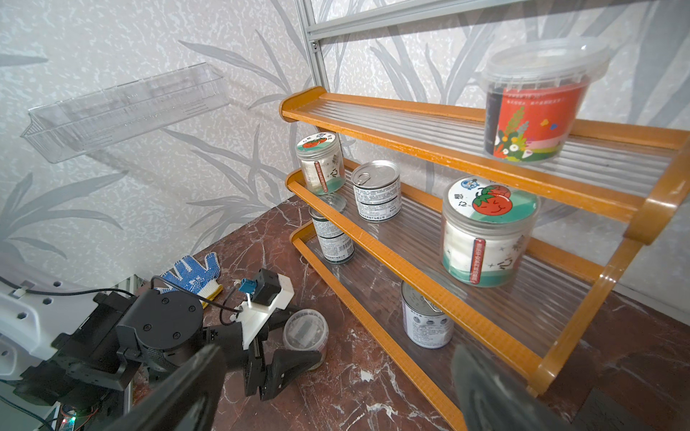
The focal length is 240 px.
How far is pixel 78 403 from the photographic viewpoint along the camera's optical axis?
392 mm

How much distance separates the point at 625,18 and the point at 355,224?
39.5cm

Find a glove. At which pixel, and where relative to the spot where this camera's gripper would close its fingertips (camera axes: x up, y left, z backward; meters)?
[194,274], offset (-0.087, 0.367, -0.528)

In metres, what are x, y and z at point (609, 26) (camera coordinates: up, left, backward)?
(0.216, -0.331, -0.294)

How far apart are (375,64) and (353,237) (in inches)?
17.61

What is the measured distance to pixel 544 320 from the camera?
23.1 cm

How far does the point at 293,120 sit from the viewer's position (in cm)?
47.5

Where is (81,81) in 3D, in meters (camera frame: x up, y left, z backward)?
(0.267, 0.540, -0.510)

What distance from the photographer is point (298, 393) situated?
0.372m

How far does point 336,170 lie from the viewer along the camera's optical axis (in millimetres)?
461

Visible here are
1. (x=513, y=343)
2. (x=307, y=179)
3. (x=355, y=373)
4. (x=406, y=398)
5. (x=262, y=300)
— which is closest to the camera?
(x=513, y=343)

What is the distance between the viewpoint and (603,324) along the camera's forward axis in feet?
1.149

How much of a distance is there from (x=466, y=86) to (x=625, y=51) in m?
0.199

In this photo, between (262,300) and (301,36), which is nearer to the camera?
(262,300)

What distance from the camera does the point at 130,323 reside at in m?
0.232

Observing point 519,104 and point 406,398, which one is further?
point 406,398

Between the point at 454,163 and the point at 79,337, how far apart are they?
402 mm

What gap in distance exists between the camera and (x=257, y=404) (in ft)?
1.231
